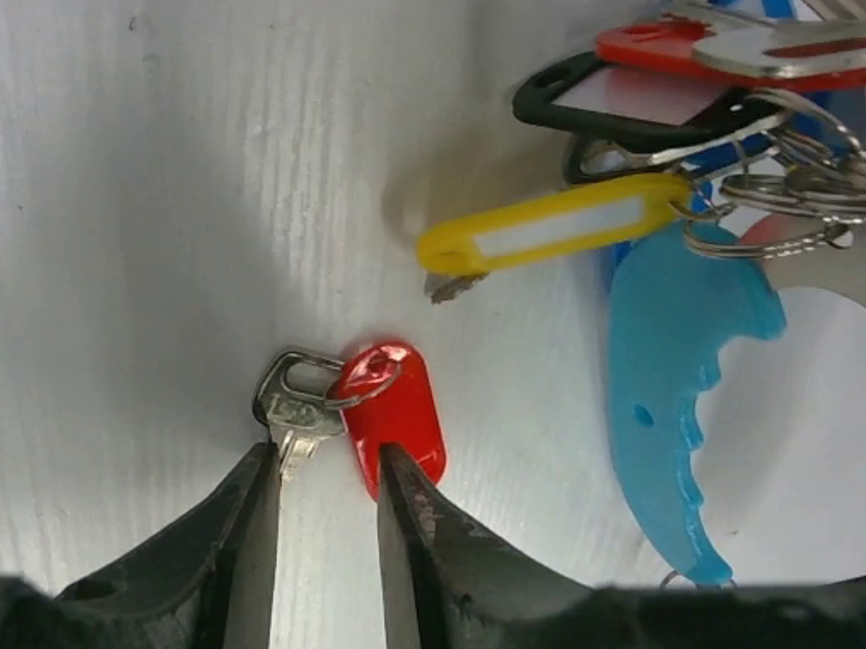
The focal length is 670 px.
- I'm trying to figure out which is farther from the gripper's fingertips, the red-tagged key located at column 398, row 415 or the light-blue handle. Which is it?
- the light-blue handle
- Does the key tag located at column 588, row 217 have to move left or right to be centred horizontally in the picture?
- left
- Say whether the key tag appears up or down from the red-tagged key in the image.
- up
